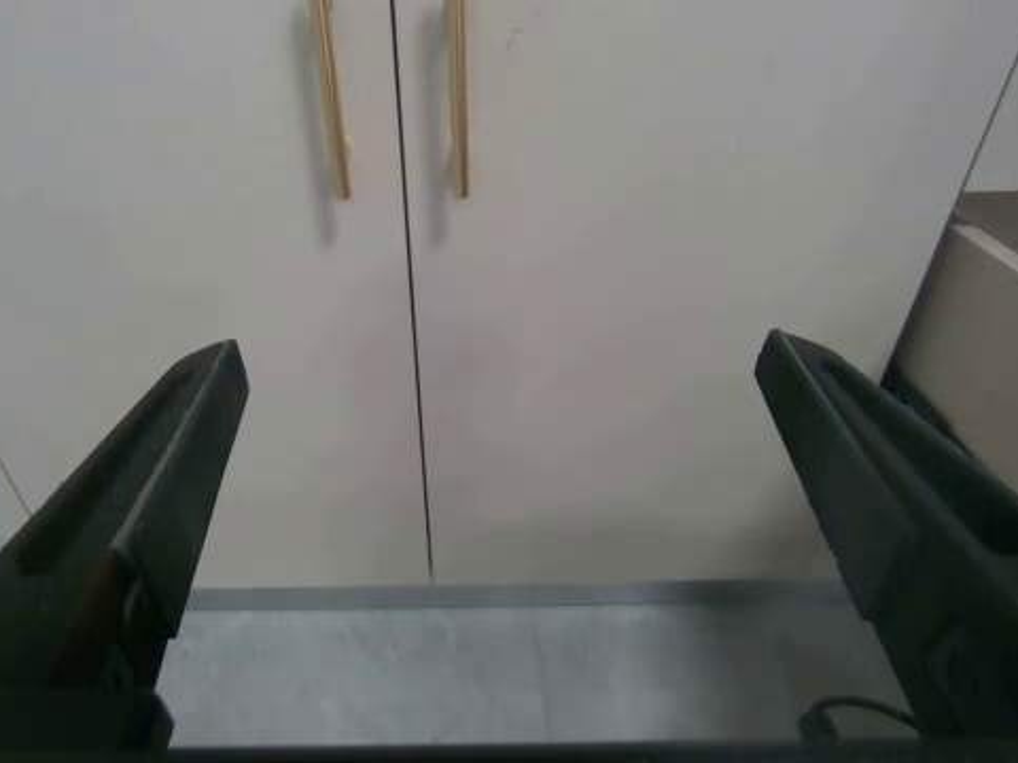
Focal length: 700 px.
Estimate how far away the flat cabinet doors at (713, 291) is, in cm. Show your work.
Real size ≈ 39.1 cm
Endpoints: (416, 291), (915, 291)
Size in the image = 915 - 416 = 499 px
Distance = focal length × real size / size in the image = 700 × 39.1 / 499 = 54.8 cm
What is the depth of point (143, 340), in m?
0.544
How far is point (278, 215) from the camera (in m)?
0.487
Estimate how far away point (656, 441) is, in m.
0.630
